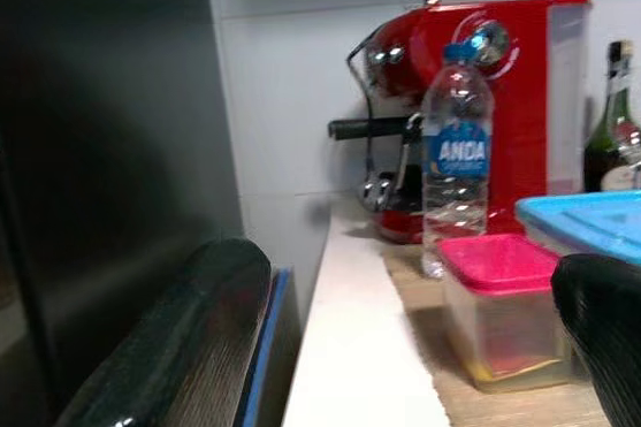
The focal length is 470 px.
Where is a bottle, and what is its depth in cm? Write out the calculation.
Location: (458, 100)
Endpoints: (422, 161), (489, 161)
Size in pixels = 489 - 422 = 67 px
Physical size ≈ 5.9 cm
Depth = focal length · physical size / size in pixels = 470 · 5.9 / 67 = 41.4 cm
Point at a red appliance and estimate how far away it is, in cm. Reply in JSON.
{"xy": [531, 39], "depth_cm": 51.0}
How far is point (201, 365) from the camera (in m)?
0.066
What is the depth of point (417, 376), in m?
0.280
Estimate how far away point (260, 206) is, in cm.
76.4
